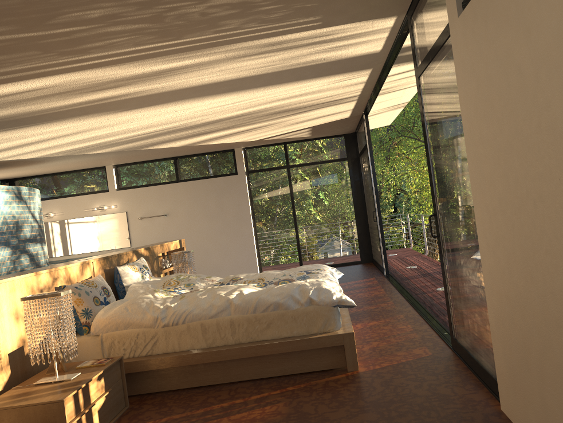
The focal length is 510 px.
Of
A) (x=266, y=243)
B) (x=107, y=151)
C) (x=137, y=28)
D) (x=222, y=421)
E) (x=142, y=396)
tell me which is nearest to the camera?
(x=137, y=28)

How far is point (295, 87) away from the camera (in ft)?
16.1

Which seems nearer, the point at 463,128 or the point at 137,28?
the point at 463,128

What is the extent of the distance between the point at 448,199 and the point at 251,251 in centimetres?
668

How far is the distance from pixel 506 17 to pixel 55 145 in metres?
3.95

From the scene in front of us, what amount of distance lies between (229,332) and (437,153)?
1.91 meters

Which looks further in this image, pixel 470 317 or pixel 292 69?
pixel 292 69

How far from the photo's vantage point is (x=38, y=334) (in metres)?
3.09

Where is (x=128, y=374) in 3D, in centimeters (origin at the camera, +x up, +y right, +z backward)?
(-116, -108, -371)

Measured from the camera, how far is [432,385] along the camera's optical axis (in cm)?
301

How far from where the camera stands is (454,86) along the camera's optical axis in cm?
271

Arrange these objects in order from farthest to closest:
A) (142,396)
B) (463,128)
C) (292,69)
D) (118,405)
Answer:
(292,69)
(142,396)
(118,405)
(463,128)

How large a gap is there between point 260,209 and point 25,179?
4.51m

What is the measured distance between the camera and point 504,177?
206 centimetres

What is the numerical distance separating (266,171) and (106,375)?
6703 mm

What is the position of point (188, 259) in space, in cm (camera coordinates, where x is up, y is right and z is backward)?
(-57, -110, -610)

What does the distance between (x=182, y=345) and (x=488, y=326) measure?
2.11 m

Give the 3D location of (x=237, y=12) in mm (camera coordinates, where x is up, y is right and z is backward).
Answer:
(1116, -242, -2858)

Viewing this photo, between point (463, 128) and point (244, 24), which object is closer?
point (463, 128)

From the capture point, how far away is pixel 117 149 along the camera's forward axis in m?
5.45

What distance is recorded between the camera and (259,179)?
9.69 metres

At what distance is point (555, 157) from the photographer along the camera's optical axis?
159 centimetres

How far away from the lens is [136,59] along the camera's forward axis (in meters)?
3.15
